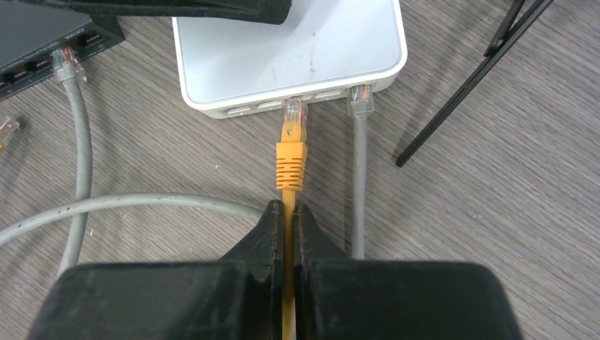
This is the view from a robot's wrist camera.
Does the camera see point (14,61) from a shorter distance than point (90,229)? yes
How far does the camera sit from point (518,49) (metres)? approximately 0.151 metres
Does point (52,267) appear closer to the camera than point (449,155) in this picture? no
From where this photo was taken, how far away is point (26,37) (metres)? approximately 0.149 metres
depth from camera for point (533,77)
Report lengths in metres. approximately 0.150 metres
Could you work out the distance between point (533,77) and point (518,49) (metres)? approximately 0.016 metres
